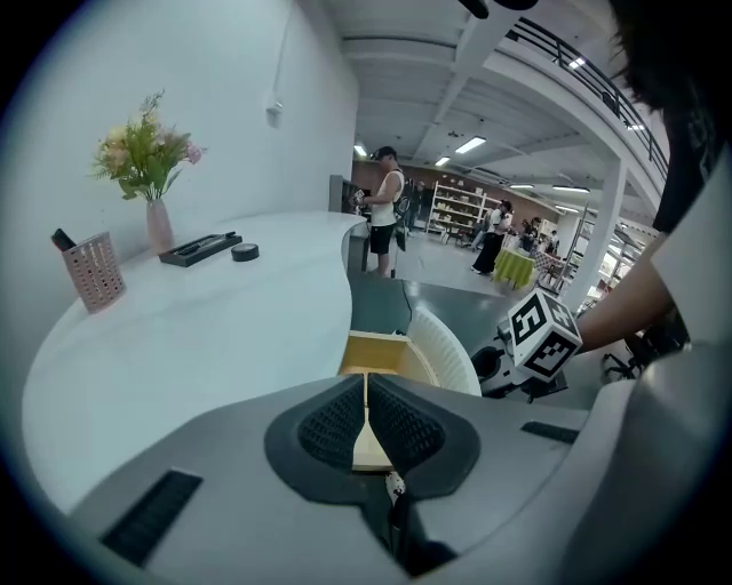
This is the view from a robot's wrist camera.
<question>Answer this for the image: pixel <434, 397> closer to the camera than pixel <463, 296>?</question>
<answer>yep</answer>
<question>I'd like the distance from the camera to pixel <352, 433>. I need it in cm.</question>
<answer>8.7 cm</answer>
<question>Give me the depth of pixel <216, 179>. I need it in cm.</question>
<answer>47.5 cm</answer>
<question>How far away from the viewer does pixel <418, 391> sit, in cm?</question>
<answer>7.8 cm</answer>
